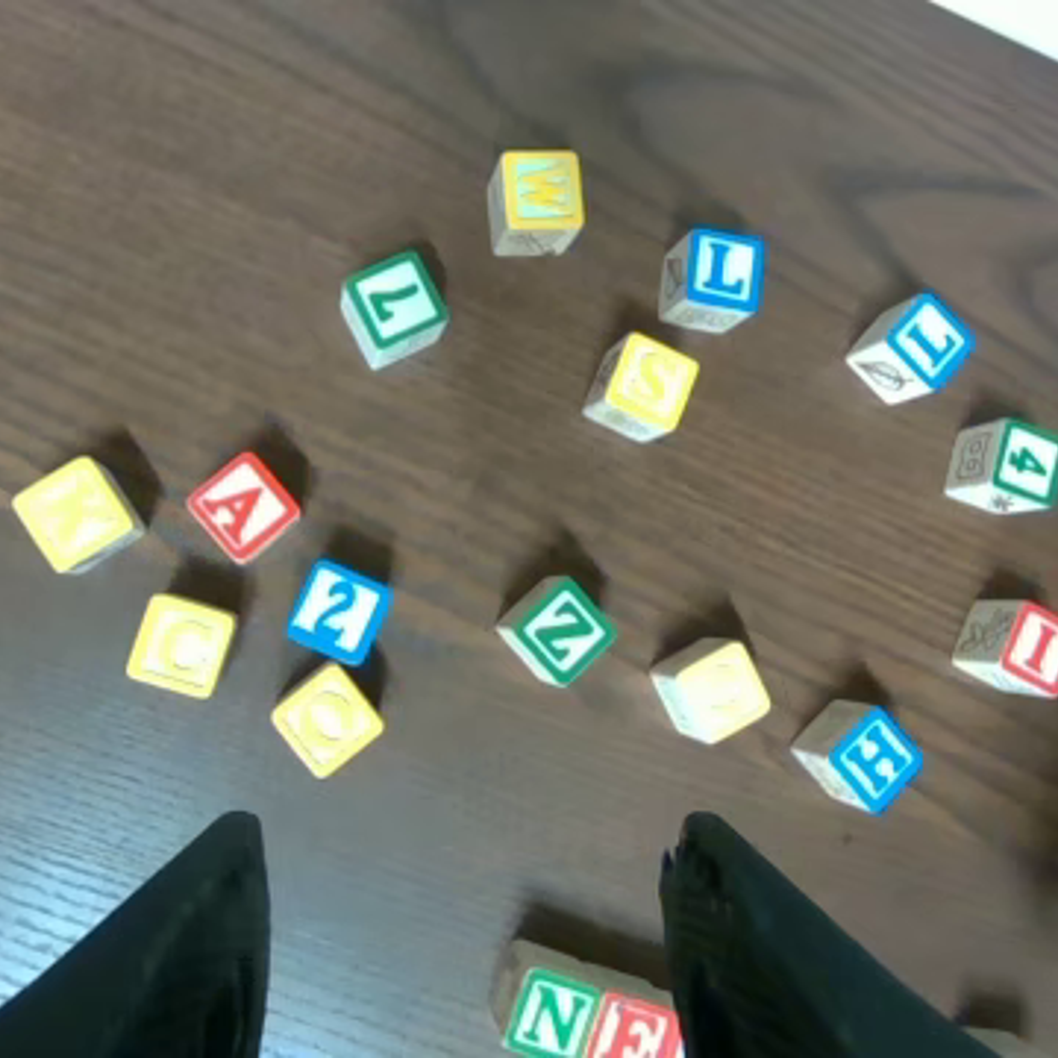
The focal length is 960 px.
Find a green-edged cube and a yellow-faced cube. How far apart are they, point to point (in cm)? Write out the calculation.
Green-edged cube: pixel (398, 318), depth ≈ 34.9 cm
Yellow-faced cube: pixel (77, 515), depth ≈ 32.6 cm
Gap across the image ≈ 13.0 cm
Depth gap = 34.9 - 32.6 = 2.3 cm
Straight-line distance = √(gap across the image² + depth gap²) = √(13.0² + 2.3²) = 13.2 cm
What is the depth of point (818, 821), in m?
0.394
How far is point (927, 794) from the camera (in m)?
0.403
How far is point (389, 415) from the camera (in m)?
0.377
